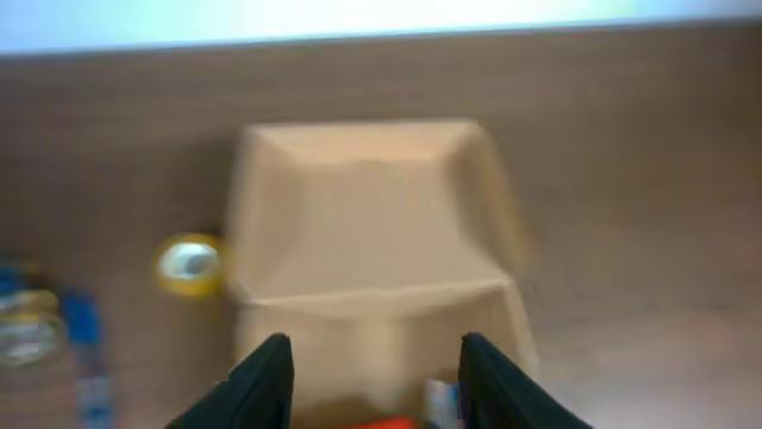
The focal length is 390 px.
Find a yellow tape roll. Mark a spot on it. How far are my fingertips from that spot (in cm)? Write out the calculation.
Where the fingertips would meet: at (377, 352), depth ≈ 9.5 cm
Yellow tape roll: at (188, 267), depth ≈ 35.6 cm
Forward = object depth - fingertip depth = 35.6 - 9.5 = 26.1 cm
Right of the fingertips ≈ -17.8 cm
Down from the fingertips ≈ 1.4 cm
Distance = √(forward² + right² + down²) = √(26.1² + (-17.8)² + 1.4²) = 31.6 cm
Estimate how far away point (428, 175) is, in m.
0.35
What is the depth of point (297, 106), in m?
0.46
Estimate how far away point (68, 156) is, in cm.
41.4
